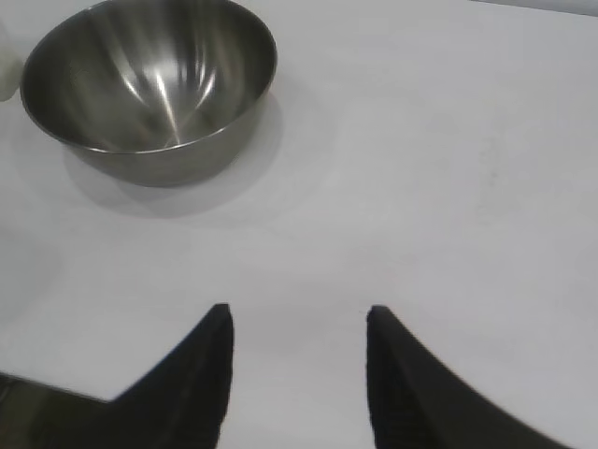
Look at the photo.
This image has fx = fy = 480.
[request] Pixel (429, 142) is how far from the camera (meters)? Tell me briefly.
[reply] 0.346 m or so.
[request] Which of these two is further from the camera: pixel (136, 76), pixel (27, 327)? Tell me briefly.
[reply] Pixel (136, 76) is more distant.
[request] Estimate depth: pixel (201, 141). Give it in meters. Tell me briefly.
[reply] Roughly 0.269 m from the viewpoint.
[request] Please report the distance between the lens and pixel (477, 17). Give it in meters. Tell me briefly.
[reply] 0.435 m from the camera.
